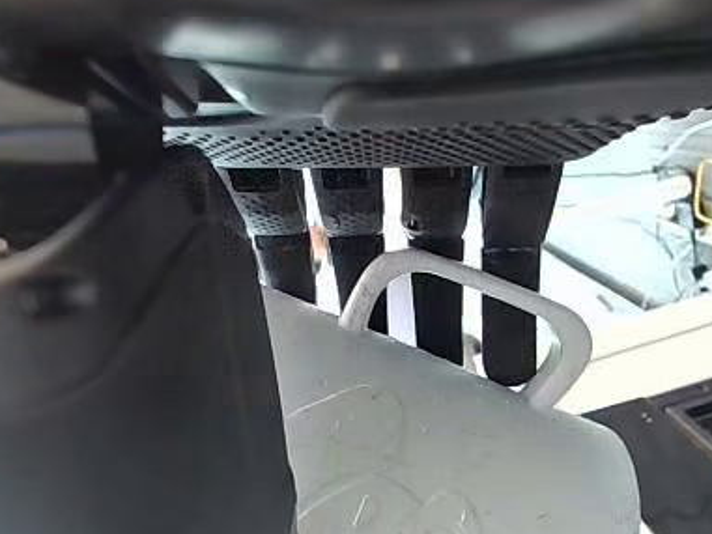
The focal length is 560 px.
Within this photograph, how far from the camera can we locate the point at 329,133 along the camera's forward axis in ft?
0.253

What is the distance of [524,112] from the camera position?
61 millimetres

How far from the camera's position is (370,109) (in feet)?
0.199

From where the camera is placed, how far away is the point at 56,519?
4.7cm

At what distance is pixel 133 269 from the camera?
48 millimetres

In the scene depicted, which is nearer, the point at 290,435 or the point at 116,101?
the point at 116,101

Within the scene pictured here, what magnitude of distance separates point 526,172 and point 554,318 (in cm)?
3.3

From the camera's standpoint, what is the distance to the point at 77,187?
0.046 metres

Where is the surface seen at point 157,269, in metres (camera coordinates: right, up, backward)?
(-0.017, 0.000, -0.049)

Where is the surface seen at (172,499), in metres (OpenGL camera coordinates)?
(-0.016, -0.021, -0.052)

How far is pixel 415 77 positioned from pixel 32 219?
0.118 ft

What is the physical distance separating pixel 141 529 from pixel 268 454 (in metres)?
0.015

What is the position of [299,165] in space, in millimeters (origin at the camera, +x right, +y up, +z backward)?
(-10, 17, -96)

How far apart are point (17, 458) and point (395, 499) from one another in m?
0.060

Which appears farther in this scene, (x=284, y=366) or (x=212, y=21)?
(x=284, y=366)

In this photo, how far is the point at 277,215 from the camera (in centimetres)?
14.1

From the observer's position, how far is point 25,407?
4.4 centimetres

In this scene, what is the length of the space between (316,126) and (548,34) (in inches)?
1.31

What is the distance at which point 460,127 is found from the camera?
73mm

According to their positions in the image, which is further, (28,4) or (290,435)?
(290,435)

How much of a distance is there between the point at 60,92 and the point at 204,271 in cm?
1.9
